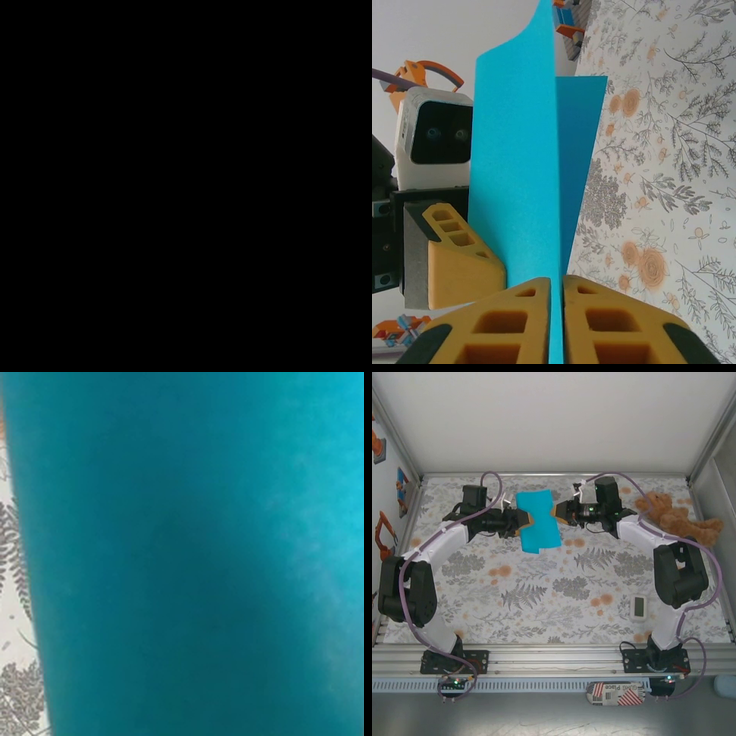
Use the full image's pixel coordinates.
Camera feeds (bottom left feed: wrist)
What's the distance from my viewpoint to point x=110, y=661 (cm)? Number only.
4.7

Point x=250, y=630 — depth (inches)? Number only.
1.8

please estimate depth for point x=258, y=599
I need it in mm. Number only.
44

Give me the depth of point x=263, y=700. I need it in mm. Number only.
47

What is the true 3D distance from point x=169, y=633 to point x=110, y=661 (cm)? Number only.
0.5

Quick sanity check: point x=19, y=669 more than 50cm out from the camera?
no

